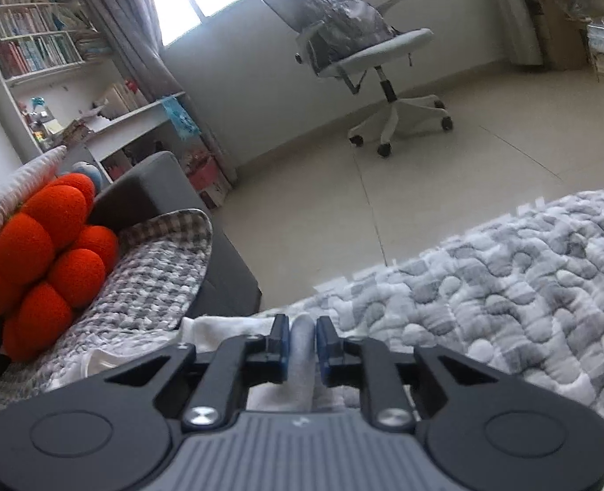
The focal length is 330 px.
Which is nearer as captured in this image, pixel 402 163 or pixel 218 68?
pixel 402 163

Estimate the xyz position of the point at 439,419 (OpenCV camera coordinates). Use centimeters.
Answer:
(2.8, 3.5, 5.4)

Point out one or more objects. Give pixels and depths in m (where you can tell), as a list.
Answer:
- shirt (226, 332)
- white office chair (362, 53): 1.165 m
- quilted cover (515, 281): 0.150 m

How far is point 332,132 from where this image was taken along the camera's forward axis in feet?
6.602

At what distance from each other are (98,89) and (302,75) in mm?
1345

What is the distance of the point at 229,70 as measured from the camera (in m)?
1.831

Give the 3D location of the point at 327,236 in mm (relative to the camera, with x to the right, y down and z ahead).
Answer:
(88, -32, 1116)

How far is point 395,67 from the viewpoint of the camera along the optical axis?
1758 millimetres

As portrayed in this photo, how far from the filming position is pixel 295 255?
111.6cm

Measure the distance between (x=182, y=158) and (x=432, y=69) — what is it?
1.679 metres

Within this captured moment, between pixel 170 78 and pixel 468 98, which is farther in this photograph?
pixel 170 78

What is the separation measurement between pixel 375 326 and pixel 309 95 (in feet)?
6.568

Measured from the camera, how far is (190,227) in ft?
2.112

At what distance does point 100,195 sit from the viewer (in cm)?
65.7

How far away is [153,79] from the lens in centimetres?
170.1

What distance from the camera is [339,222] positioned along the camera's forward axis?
1.148 metres

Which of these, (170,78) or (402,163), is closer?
(402,163)

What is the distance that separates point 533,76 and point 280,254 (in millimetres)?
1803
